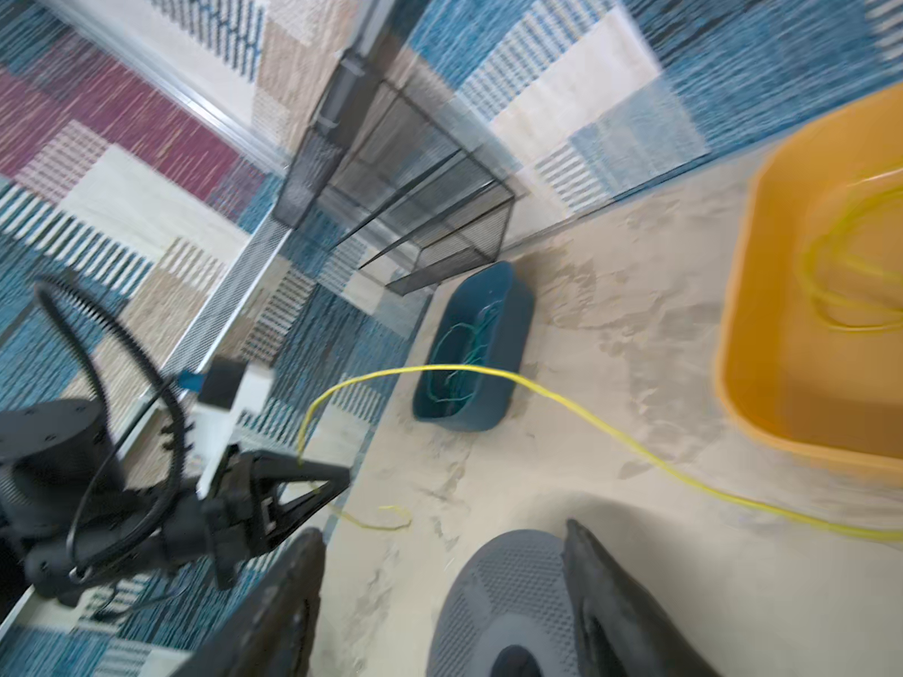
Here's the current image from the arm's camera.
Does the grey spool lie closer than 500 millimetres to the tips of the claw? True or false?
True.
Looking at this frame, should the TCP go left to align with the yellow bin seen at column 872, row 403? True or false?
False.
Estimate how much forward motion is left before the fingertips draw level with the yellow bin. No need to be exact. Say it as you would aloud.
One hundred twenty-nine millimetres.
